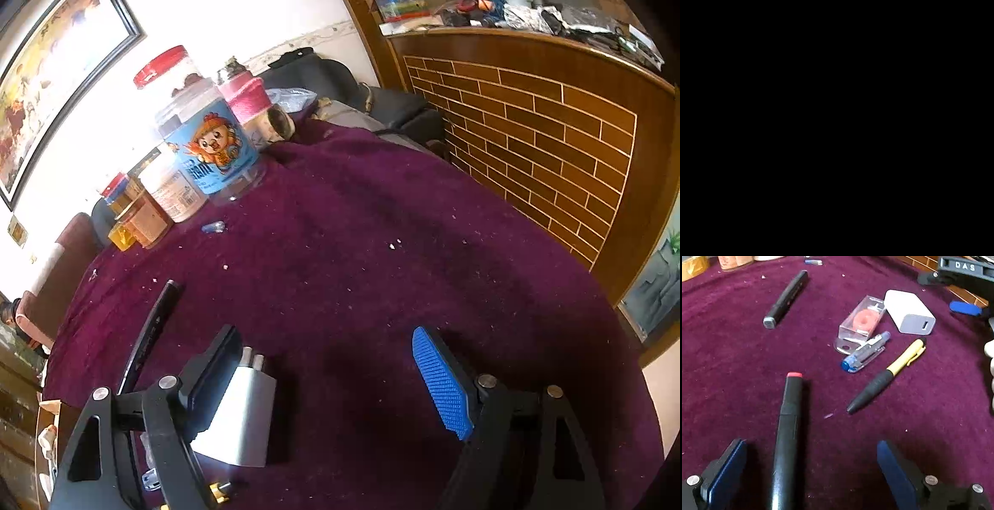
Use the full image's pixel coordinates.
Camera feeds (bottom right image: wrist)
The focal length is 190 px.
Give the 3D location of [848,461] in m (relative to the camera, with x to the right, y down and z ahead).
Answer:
(0.008, 0.051, 0.114)

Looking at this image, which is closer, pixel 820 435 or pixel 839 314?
pixel 820 435

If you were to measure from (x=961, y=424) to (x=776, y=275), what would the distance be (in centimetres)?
34.6

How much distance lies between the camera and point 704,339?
0.558 ft

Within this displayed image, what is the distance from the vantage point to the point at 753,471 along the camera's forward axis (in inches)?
3.99

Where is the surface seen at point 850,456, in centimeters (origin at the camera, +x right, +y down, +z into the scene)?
(0.9, 4.8, 11.6)

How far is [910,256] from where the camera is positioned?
79.6cm

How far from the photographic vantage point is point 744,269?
0.995ft

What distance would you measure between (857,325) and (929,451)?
0.135m

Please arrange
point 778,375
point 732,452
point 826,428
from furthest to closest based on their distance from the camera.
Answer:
1. point 778,375
2. point 826,428
3. point 732,452

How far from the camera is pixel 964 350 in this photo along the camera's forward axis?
204mm

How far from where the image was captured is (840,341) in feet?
0.587

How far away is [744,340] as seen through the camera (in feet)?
0.565

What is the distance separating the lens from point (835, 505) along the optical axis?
9.6 cm

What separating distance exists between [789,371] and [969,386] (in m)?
0.189

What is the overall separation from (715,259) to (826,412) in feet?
1.975

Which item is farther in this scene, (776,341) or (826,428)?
(776,341)

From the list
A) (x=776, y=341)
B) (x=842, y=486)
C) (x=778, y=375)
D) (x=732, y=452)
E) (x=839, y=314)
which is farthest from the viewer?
(x=839, y=314)

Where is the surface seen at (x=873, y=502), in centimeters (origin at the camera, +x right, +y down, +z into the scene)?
(2.5, 7.4, 9.9)

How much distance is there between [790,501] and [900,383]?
12.6cm

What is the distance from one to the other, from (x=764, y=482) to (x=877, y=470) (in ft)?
0.242

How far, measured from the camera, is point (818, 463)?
0.111 metres

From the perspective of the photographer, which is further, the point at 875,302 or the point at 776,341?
the point at 875,302
